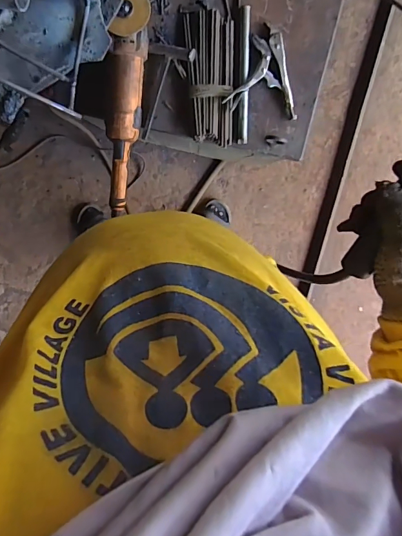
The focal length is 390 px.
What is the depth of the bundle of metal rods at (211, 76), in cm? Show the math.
Opposite edges: (208, 8), (209, 142)
True size parallel to the image plane ≈ 25.2 cm
Size in pixels = sqrt((209 - 208)^2 + (142 - 8)^2) = 134 px
Depth = focal length * true size / size in pixels = 390 * 25.2 / 134 = 73.3 cm
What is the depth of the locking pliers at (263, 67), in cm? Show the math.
Opposite edges: (266, 25), (295, 119)
True size parallel to the image plane ≈ 18.1 cm
Size in pixels = sqrt((295 - 266)^2 + (119 - 25)^2) = 98 px
Depth = focal length * true size / size in pixels = 390 * 18.1 / 98 = 72.0 cm
